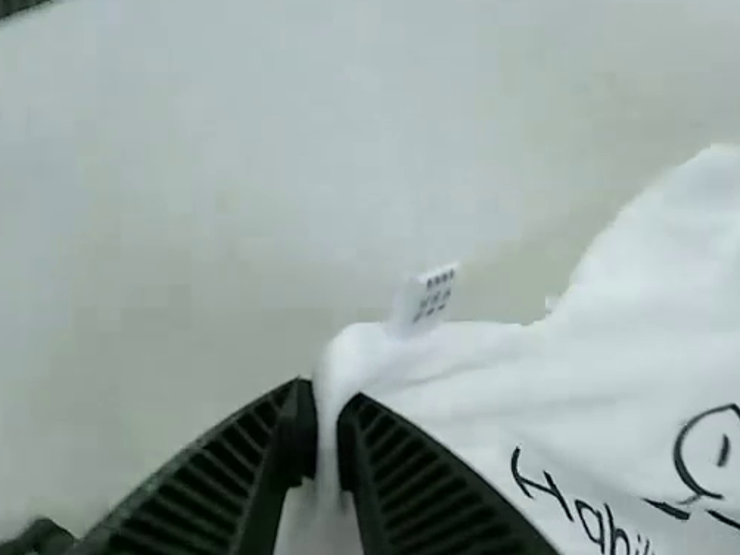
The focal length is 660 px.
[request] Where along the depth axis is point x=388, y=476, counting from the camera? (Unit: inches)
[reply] I'd say 4.1 in.
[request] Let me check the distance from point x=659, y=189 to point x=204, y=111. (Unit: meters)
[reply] Best guess: 0.237 m.
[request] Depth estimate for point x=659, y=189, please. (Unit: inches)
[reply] 11.4 in from the camera.
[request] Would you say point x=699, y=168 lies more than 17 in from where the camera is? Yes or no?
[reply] No.
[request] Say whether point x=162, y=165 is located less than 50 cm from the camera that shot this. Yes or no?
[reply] Yes.
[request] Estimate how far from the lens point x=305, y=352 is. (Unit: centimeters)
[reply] It's 32.7 cm away.
